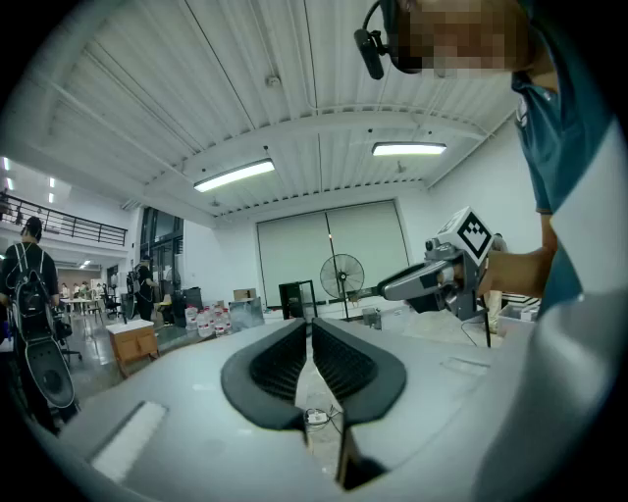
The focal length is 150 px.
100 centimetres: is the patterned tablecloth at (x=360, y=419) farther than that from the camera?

The camera can't see the patterned tablecloth from here.

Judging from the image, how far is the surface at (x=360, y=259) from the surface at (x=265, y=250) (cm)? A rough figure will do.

Measured point to point, the surface at (x=360, y=259) and the surface at (x=265, y=250) are 228 centimetres apart.

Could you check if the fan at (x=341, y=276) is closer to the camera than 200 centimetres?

Nope

